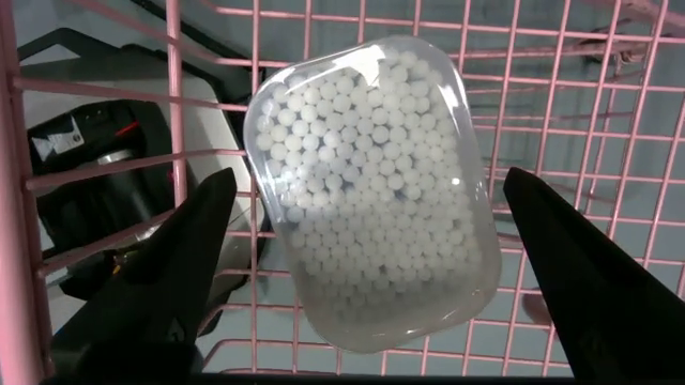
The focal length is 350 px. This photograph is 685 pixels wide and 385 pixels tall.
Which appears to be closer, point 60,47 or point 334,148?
point 334,148

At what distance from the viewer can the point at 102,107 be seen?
60.4 centimetres

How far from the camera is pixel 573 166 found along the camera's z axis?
2.439ft

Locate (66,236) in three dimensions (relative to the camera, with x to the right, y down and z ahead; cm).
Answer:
(-45.7, 6.9, 60.9)

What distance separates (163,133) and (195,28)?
27.1cm

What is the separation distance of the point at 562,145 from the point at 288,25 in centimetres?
62.0

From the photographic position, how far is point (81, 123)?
2.022ft

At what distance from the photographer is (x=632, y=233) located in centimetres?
75.6

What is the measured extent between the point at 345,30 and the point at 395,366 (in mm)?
789

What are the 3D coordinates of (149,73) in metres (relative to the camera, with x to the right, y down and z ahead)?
(-0.293, -0.195, 0.559)

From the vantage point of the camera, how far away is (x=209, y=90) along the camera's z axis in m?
0.554

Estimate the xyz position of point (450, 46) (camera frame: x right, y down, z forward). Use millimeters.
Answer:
(234, -307, 718)

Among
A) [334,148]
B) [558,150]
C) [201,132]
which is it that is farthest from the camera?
[558,150]

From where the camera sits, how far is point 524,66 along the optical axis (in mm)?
708

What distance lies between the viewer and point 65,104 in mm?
586

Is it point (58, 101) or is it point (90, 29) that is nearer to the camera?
point (58, 101)

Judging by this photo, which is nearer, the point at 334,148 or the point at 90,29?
the point at 334,148

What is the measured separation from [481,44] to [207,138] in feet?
1.855

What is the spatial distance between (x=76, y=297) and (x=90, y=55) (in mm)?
426

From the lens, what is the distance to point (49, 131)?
2.056 feet

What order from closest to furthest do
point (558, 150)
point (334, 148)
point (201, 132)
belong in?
point (334, 148) < point (201, 132) < point (558, 150)

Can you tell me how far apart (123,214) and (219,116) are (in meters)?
0.278

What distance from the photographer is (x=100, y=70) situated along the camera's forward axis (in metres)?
0.572
